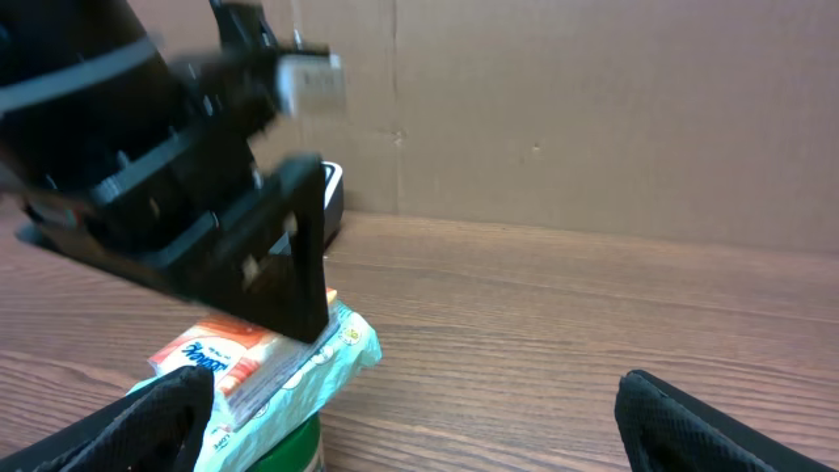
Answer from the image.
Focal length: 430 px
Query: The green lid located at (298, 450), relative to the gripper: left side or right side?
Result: Left
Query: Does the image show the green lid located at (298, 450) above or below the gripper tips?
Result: Below
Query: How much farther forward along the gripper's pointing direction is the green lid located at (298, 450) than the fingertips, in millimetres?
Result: About 62 mm
